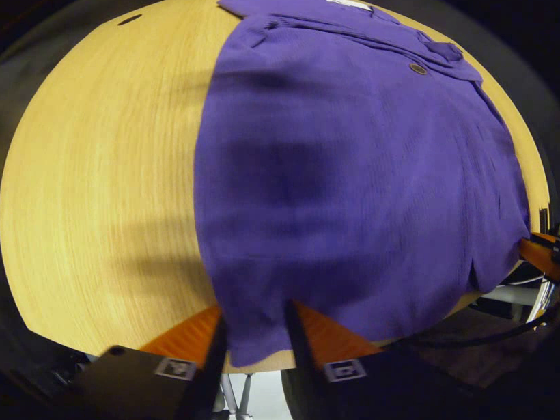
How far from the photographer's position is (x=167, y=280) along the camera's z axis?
0.128 m

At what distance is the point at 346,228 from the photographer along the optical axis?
0.142 metres

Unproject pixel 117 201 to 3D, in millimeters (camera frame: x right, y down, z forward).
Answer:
(-122, -9, 132)

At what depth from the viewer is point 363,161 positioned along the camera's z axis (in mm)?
147

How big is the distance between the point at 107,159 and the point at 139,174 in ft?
0.139

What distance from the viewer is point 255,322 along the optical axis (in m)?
0.130

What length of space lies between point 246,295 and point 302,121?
14.2 cm

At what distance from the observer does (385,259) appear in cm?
14.3

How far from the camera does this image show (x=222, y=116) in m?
0.142

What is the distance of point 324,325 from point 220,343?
6.0 cm

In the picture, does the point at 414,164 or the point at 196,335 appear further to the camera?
the point at 414,164

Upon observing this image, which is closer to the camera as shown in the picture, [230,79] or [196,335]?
[196,335]

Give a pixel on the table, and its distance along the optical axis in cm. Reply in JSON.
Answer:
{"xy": [95, 173], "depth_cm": 13.3}

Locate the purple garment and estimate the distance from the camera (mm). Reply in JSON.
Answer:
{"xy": [342, 173], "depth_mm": 144}

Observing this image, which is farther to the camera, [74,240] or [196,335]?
[74,240]

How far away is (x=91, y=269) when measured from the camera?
0.120m

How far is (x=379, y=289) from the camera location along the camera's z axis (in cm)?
14.2

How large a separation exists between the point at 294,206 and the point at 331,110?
0.089 meters

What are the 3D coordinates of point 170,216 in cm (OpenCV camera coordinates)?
(-7.4, 0.5, 13.5)
